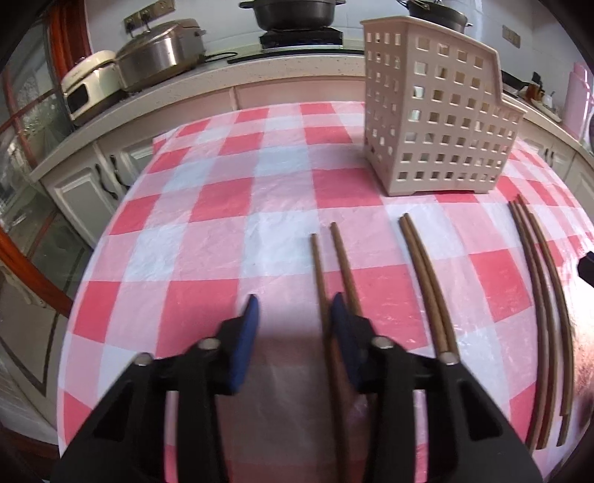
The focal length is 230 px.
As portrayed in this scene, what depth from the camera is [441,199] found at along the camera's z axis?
18.1 centimetres

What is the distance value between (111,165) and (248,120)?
1.347 ft

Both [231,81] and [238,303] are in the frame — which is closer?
[238,303]

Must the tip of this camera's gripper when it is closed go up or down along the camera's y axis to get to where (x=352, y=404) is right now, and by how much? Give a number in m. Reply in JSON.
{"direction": "down", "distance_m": 0.047}

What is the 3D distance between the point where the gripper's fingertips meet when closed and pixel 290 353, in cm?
2.9

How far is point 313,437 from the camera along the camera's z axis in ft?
0.280

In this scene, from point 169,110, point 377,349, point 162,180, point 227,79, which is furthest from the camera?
point 169,110

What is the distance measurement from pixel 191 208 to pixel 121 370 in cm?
15.6

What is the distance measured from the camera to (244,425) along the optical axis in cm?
9.1

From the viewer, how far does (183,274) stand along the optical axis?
0.506ft

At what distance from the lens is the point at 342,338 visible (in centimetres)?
9.2

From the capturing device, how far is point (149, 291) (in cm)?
14.7

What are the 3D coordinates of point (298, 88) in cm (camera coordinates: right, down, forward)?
(0.4, -28.4, 34.9)

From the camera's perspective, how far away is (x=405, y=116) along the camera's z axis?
127mm

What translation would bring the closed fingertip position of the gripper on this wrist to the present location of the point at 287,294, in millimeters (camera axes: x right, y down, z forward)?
(-5, -4, 8)

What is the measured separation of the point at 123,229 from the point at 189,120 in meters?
0.300

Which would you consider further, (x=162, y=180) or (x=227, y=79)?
(x=227, y=79)

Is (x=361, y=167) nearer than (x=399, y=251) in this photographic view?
No

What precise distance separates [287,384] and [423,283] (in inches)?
4.10

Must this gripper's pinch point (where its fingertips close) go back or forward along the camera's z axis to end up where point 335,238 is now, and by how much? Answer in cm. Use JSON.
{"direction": "forward", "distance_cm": 3.0}

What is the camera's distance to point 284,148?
0.840ft

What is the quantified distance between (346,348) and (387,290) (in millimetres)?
62

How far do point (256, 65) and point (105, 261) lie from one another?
1.200 ft

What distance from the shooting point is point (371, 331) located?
83 millimetres

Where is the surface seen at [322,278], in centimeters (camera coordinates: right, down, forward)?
(1.6, 2.1, 14.4)

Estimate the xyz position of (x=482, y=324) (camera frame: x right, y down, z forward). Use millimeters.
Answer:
(123, 53, 107)

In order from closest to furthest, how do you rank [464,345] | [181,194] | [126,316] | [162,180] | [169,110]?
[464,345] < [126,316] < [181,194] < [162,180] < [169,110]
